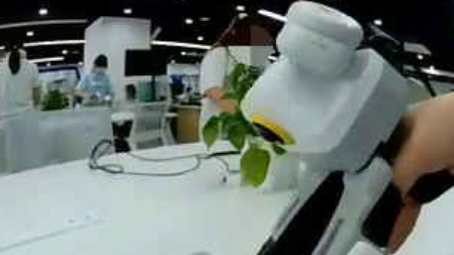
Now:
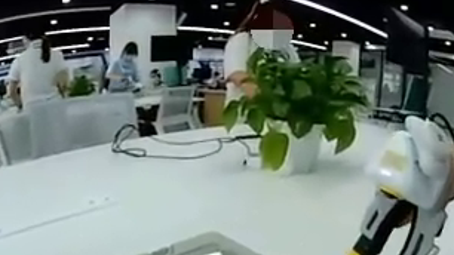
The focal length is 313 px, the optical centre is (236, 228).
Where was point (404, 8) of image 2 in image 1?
[378, 22]
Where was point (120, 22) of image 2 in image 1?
[96, 36]
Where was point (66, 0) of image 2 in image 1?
[43, 12]
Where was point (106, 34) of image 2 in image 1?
[80, 48]
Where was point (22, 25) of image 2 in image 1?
[0, 36]
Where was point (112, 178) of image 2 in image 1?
[90, 195]
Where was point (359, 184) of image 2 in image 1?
hidden
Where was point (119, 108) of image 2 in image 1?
[93, 123]
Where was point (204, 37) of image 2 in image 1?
[177, 52]
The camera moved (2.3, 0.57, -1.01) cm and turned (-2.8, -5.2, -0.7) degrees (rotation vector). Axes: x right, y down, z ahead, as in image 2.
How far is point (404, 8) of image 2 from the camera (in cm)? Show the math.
Match in image 1: (378, 22)
Lens distortion: too large to triangulate
Estimated depth ≈ 379.4 cm
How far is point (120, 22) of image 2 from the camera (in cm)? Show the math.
Match in image 1: (96, 36)
Lens distortion: too large to triangulate
Estimated depth ≈ 462.7 cm
